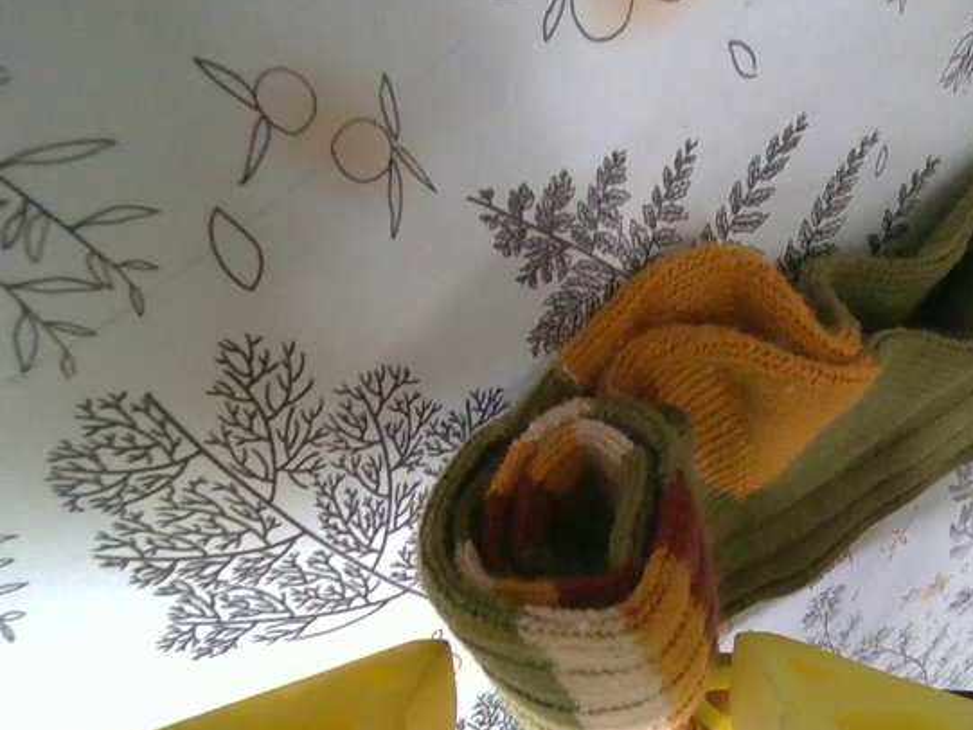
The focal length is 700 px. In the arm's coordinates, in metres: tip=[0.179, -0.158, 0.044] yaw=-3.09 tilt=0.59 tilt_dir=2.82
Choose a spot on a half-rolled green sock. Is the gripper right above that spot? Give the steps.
Half-rolled green sock: pixel (900, 360)
Spot straight below the gripper: (595, 670)
Offset right in the image ~ 0.079 m
Offset up in the image ~ 0.012 m
Image right, in the arm's axes = (cos(yaw), sin(yaw)) = (cos(-3.09), sin(-3.09)) = (-0.999, -0.052)
Image up, in the arm's axes = (-sin(yaw), cos(yaw)) = (0.052, -0.999)
Move = offset right * image right + offset up * image up = 0.079 * (-0.999, -0.052) + 0.012 * (0.052, -0.999) = (-0.078, -0.016) m
Target = tip + move = (0.179, -0.158) + (-0.078, -0.016) = (0.101, -0.174) m
Distance to move = sqrt((-0.078)**2 + (-0.016)**2) = 0.080 m
Lined up (within 0.02 m)? 0.080 >= 0.02, so no
